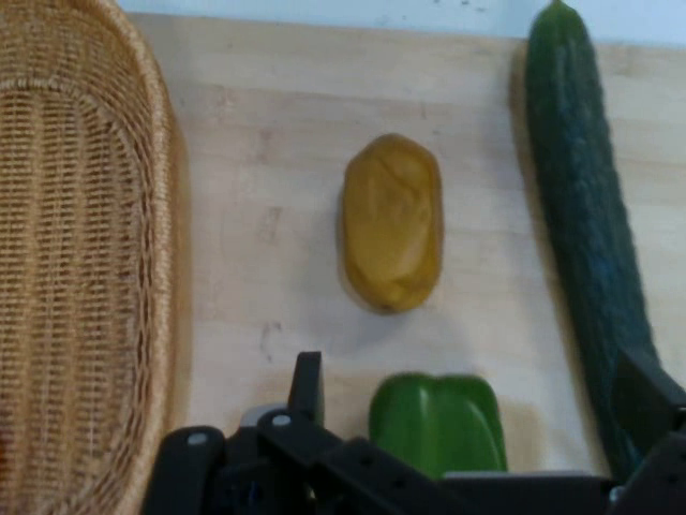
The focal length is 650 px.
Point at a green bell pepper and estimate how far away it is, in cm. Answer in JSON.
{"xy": [437, 422], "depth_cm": 28.3}
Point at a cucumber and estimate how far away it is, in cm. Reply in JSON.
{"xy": [584, 215], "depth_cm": 32.3}
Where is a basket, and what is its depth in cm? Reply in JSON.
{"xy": [76, 268], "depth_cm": 37.1}
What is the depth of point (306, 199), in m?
0.377
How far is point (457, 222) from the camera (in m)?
0.362
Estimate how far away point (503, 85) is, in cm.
37.9
